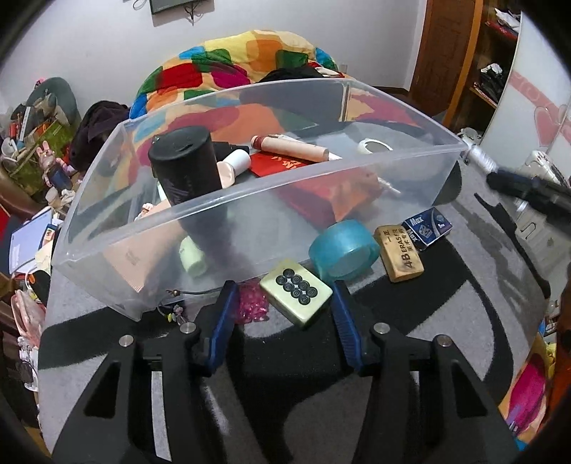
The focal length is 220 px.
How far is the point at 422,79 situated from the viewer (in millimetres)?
1499

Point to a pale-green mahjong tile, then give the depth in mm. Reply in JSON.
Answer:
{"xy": [296, 287], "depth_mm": 113}

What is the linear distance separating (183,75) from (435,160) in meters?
0.750

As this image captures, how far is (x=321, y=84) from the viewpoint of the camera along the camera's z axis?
19.6cm

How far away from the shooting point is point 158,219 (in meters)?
0.070

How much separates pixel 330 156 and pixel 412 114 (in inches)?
3.43

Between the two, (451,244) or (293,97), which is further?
(293,97)

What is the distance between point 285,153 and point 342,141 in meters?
0.084

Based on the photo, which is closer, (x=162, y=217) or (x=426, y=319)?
(x=162, y=217)

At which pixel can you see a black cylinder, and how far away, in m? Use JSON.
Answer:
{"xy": [186, 167], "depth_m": 0.068}

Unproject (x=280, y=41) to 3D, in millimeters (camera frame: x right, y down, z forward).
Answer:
(-21, -708, 598)

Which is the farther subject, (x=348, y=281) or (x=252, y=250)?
(x=348, y=281)

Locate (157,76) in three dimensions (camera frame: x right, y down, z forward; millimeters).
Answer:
(-430, -514, 505)

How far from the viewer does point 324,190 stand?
0.301 ft

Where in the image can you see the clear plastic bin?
(271,199)

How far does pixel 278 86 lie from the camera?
7.26 inches

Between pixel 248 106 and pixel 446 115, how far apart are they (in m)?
1.453

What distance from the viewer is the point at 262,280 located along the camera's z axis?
116mm

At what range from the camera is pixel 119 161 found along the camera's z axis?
0.444 ft

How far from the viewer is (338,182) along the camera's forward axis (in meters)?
0.092
